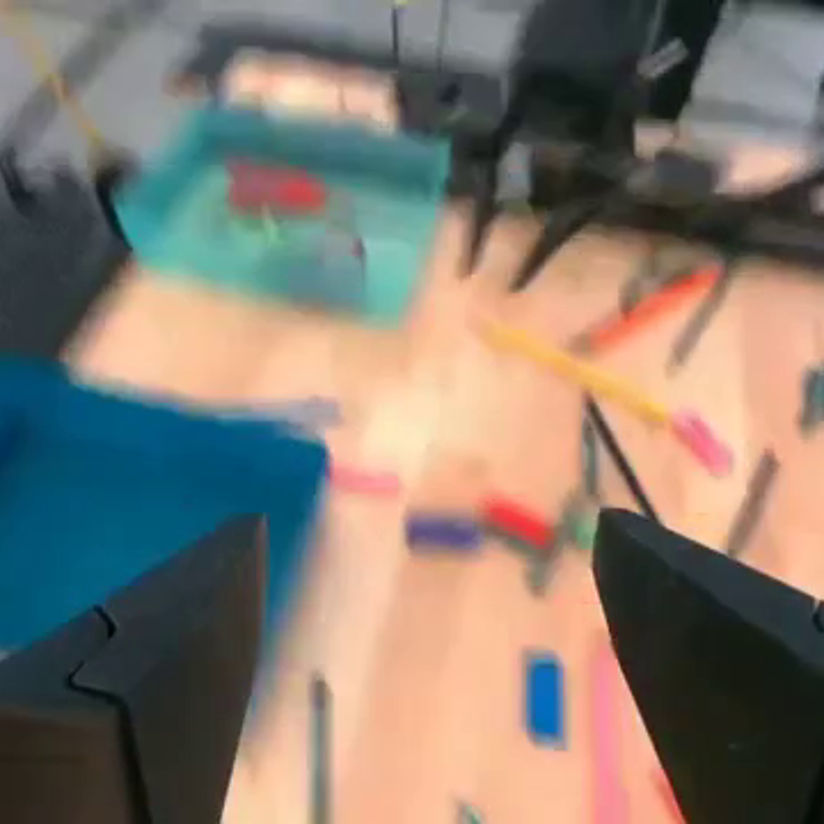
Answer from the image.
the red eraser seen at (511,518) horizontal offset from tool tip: 9 cm to the right
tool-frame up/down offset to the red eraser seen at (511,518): 19 cm down
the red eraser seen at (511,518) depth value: 52 cm
